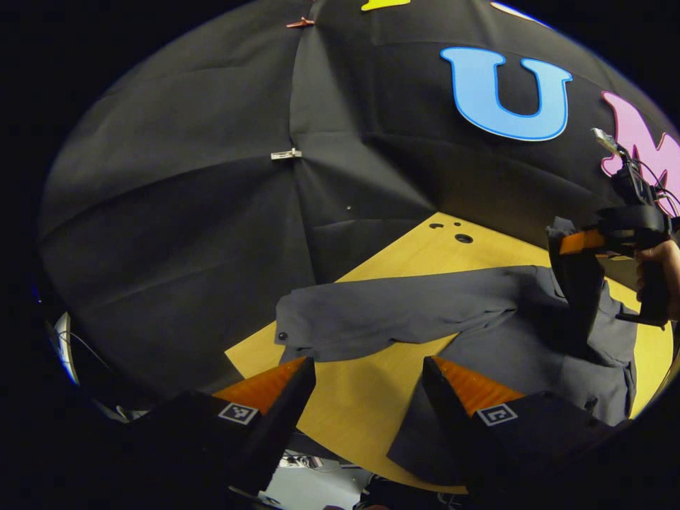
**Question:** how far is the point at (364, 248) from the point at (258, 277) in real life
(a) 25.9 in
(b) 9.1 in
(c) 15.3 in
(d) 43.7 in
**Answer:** c

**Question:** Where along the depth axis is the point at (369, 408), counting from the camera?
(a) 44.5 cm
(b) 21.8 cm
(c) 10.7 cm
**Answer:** b

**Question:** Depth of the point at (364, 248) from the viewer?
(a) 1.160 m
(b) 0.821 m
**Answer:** b

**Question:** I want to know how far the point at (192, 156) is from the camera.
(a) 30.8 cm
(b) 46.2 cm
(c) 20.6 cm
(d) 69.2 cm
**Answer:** b

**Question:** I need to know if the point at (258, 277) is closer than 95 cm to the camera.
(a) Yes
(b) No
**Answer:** a

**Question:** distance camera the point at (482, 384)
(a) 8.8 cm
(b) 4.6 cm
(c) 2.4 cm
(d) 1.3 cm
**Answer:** a

